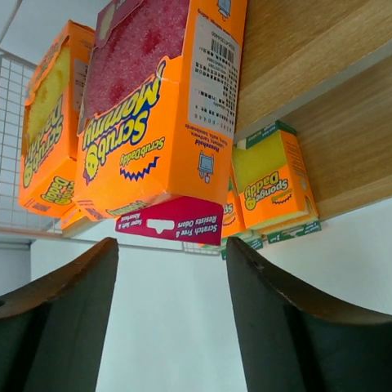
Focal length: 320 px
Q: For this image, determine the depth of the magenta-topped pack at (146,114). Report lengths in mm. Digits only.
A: 158
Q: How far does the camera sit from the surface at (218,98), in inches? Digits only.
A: 6.1
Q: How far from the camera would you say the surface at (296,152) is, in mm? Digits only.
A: 382
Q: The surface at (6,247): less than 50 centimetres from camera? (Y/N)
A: N
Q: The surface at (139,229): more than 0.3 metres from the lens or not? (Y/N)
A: N
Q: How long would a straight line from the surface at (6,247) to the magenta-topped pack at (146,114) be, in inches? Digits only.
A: 41.0
